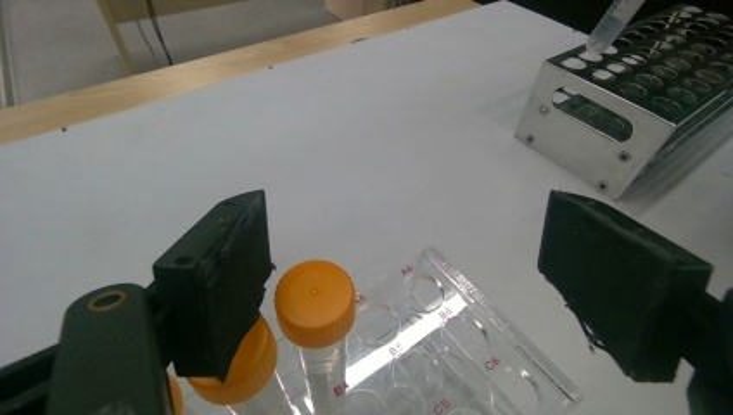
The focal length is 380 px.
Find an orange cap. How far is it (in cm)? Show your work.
Pixel: (313, 293)
Endpoints: (307, 261), (324, 346)
Apparent span = √((324 - 307)² + (346 - 261)²) = 87 px
Real span ≈ 2.2 cm
Depth = focal length × real span / apparent span = 380 × 2.2 / 87 = 9.6 cm
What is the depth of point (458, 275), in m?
0.160
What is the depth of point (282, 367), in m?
0.134
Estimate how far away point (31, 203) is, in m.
0.269
